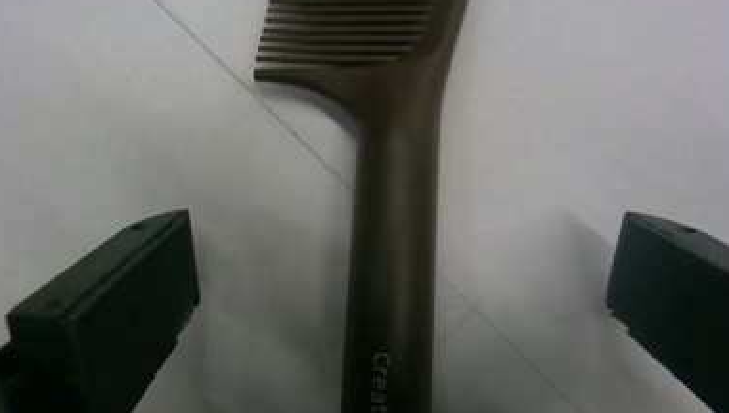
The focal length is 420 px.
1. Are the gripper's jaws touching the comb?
No, they're apart from it
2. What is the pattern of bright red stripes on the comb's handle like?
The handle has no red stripes; it is a plain dark colour with some pale lettering.
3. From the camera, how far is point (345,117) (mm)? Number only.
106
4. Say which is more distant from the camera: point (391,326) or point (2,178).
point (2,178)
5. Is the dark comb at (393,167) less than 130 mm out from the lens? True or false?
True.
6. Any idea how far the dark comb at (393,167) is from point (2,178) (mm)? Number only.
101
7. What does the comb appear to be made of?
Dark plastic
